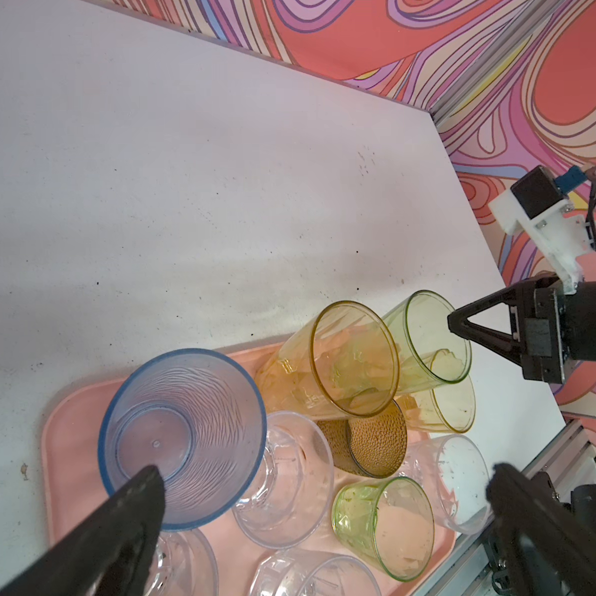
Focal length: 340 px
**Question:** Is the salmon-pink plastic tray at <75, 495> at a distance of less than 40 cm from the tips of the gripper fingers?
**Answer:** yes

